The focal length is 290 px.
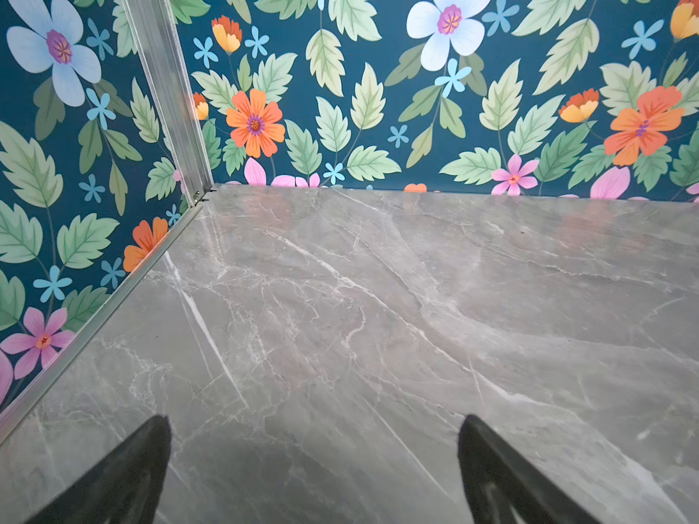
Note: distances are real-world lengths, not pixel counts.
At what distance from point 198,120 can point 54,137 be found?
201 millimetres

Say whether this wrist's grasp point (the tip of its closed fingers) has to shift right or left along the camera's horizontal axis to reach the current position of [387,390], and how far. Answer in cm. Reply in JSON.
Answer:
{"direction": "right", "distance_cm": 3.6}

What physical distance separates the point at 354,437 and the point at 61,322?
0.945 feet

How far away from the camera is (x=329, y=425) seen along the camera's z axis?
187 millimetres

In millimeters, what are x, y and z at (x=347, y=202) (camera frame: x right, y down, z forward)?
(-5, -76, 406)

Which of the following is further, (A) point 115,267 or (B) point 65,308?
(A) point 115,267

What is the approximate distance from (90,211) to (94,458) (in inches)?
8.87

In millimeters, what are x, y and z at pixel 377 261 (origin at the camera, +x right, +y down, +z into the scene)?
(27, 0, 312)

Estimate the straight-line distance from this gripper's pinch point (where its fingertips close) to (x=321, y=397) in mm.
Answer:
112

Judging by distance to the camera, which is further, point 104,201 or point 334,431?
point 104,201

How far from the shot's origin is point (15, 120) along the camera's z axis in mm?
208

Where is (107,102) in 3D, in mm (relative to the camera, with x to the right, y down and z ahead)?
(-258, -159, 286)

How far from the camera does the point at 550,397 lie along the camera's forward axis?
210 millimetres

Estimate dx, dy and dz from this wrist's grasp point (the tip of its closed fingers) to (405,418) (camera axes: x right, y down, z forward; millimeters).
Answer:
(46, 43, 99)

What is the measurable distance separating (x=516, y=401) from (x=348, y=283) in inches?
5.98

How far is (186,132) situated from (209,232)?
161 mm

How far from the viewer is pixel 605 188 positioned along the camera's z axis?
0.448 meters

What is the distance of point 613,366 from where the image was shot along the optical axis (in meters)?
0.231

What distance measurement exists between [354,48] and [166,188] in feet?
0.970

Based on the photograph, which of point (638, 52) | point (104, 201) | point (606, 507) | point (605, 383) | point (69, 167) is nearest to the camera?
point (606, 507)

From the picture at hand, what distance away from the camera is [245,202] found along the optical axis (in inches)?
15.97

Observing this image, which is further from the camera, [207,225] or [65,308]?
[207,225]

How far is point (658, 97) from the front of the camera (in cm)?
38.4

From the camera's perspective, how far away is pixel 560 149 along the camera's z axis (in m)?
0.421

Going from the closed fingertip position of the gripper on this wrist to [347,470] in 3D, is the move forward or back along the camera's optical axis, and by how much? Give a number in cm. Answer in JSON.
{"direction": "forward", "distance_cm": 7.5}

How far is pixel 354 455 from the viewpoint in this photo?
0.175 metres

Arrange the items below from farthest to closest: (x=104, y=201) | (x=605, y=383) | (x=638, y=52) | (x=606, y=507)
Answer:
1. (x=638, y=52)
2. (x=104, y=201)
3. (x=605, y=383)
4. (x=606, y=507)
